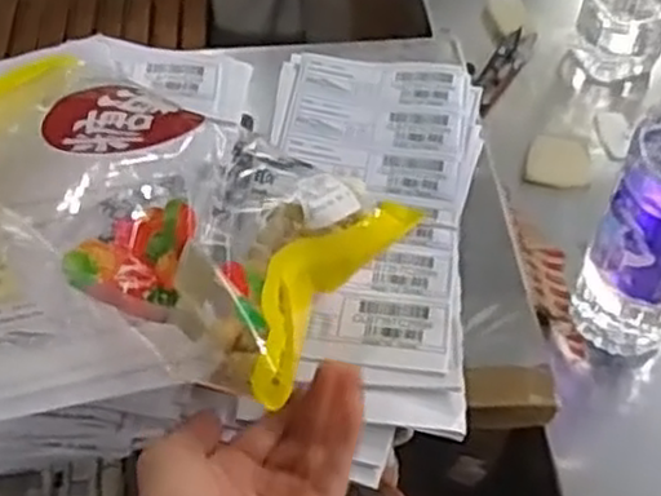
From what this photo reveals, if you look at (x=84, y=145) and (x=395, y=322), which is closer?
(x=84, y=145)

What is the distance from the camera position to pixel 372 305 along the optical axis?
528 mm

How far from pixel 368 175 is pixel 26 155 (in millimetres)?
216

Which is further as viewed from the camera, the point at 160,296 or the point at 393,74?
the point at 393,74

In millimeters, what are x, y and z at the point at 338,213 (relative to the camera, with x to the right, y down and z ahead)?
(4, -19, 496)

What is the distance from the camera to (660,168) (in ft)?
1.671

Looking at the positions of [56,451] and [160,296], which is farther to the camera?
[56,451]

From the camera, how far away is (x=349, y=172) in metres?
0.593

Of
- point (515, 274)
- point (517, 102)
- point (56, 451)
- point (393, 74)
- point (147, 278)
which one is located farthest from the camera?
point (517, 102)

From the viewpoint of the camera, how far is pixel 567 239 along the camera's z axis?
63.8cm

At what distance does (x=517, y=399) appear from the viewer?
0.538 m

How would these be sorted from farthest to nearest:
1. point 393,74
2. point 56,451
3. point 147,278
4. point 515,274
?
point 393,74 > point 515,274 > point 56,451 > point 147,278

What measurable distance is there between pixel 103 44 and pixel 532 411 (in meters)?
0.361

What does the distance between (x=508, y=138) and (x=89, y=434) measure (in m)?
0.392

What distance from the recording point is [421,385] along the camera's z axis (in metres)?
0.491

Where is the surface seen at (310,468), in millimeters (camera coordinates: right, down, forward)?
(-9, 102, 423)

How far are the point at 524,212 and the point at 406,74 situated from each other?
12.9 centimetres

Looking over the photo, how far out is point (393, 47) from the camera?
72.9cm

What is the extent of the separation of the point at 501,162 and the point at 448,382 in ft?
0.829

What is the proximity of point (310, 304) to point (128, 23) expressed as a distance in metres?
0.677

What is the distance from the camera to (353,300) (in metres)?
0.531

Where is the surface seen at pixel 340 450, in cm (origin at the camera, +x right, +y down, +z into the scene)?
(0.4, 9.1, 41.2)

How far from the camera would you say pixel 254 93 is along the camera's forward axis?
670 mm
